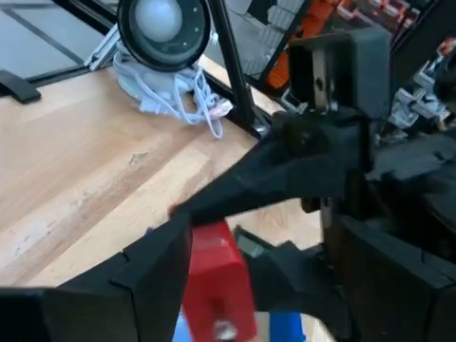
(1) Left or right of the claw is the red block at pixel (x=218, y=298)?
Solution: left
